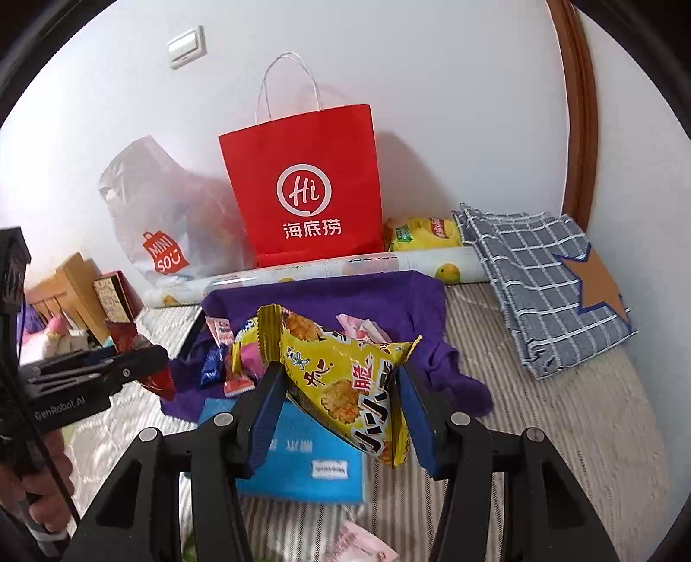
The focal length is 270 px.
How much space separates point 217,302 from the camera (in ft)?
1.314

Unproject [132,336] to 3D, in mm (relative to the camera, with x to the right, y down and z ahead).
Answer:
(-140, 24, 137)

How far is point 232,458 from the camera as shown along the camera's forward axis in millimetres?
61

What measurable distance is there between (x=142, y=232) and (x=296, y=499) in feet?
1.565

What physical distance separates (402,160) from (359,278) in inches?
9.97

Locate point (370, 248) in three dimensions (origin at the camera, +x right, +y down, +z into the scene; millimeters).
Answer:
(48, -84, 423)

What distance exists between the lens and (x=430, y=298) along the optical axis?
342 mm

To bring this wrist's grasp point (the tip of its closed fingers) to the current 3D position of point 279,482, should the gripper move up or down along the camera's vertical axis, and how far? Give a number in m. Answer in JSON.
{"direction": "down", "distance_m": 0.099}

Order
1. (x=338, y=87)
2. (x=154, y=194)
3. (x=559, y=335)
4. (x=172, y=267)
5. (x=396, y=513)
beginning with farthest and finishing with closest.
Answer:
(x=172, y=267), (x=338, y=87), (x=154, y=194), (x=559, y=335), (x=396, y=513)

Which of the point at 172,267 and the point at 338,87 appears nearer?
the point at 338,87

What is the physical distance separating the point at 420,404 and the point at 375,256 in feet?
1.086

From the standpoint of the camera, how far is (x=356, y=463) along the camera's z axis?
0.169m

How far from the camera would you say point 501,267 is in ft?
1.007

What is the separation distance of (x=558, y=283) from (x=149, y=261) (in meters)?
0.726

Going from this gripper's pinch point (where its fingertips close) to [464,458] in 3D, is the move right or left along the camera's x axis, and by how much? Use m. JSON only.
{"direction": "right", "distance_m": 0.032}

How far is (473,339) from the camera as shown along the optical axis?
313mm

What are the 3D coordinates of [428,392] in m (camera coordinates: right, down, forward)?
(0.032, 0.033, 0.089)

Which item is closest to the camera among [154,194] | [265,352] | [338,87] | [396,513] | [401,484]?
[265,352]

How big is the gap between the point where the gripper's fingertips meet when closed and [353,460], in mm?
91

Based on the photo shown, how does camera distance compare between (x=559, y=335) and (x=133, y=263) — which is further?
(x=133, y=263)

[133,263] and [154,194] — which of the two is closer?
[154,194]

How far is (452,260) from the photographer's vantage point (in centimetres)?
37.9

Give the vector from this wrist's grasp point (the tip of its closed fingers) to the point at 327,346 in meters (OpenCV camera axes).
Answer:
(-0.007, -0.017, -0.016)

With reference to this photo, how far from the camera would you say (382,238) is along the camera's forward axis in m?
0.419

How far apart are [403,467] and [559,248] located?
0.433m

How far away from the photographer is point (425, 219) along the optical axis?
0.474 metres

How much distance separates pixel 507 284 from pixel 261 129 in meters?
0.395
